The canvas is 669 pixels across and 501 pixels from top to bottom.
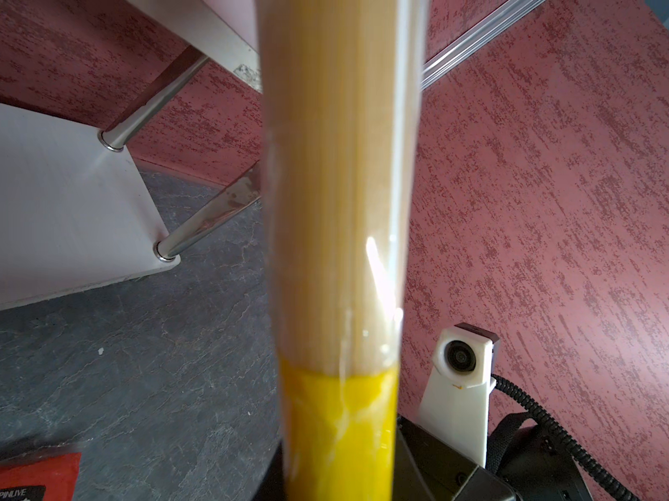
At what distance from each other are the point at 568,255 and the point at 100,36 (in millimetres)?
843

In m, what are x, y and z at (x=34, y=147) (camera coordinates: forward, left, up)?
(0.305, 0.318, 0.103)

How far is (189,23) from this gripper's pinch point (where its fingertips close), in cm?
13.8

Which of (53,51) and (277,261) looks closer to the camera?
(277,261)

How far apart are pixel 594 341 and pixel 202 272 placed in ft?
2.566

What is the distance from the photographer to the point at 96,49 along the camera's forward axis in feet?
1.129

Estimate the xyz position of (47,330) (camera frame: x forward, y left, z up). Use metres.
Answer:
(0.299, 0.299, -0.077)

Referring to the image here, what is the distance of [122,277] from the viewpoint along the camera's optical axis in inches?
12.78

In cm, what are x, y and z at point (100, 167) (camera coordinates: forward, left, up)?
(35.9, 29.4, 9.8)

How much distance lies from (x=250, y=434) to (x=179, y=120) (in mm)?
501

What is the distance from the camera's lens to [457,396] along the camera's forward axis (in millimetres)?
199

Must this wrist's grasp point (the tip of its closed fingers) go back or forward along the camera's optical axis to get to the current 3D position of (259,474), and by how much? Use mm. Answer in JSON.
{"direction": "back", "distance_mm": 29}

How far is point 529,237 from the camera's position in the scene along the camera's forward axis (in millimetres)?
611

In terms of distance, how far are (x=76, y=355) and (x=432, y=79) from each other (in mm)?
806

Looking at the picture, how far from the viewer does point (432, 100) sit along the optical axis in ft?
2.259

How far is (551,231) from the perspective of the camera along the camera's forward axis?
0.597 metres

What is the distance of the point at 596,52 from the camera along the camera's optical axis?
22.50 inches

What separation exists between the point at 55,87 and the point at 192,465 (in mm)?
480

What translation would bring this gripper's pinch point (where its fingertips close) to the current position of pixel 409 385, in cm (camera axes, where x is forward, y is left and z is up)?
(60.6, -18.7, -26.4)

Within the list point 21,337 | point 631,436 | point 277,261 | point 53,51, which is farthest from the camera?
point 631,436

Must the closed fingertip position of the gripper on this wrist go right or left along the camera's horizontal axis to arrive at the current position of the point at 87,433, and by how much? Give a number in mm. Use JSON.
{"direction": "left", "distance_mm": 250}

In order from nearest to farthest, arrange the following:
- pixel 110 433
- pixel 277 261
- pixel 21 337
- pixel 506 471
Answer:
pixel 277 261 → pixel 506 471 → pixel 21 337 → pixel 110 433

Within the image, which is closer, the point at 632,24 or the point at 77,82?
the point at 77,82

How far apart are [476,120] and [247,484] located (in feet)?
2.502

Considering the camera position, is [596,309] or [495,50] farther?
[495,50]

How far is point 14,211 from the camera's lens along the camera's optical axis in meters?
0.266

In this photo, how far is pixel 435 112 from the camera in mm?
685
